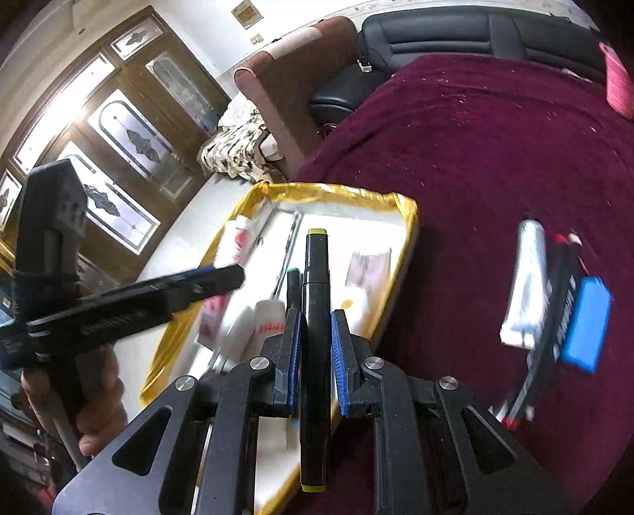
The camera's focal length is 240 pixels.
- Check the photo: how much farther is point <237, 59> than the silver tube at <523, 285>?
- 1.813 meters
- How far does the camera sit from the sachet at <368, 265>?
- 0.204 meters
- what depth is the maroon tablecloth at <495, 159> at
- 0.201 meters
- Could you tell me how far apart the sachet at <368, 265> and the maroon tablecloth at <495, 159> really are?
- 0.197 meters
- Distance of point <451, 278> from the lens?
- 0.172 meters
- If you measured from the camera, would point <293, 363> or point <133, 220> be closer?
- point <293, 363>
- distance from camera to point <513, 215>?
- 0.165 meters
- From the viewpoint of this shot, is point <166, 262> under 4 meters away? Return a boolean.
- true
